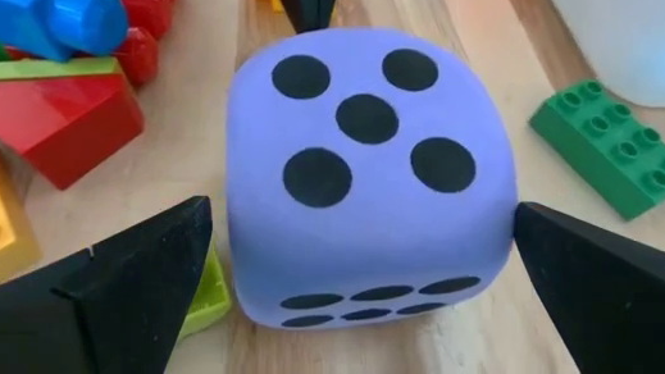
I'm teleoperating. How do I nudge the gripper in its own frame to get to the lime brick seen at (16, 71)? Left 14.2 cm; up 2.3 cm; forward 7.9 cm.
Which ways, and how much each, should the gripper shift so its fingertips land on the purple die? Right 0.0 cm; up 1.1 cm; back 0.6 cm.
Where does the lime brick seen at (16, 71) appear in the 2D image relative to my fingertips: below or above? Above.
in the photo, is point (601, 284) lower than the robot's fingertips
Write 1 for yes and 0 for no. 1.
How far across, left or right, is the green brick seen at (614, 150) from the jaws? Right 11.8 cm.
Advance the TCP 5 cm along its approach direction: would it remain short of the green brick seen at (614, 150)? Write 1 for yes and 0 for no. 1
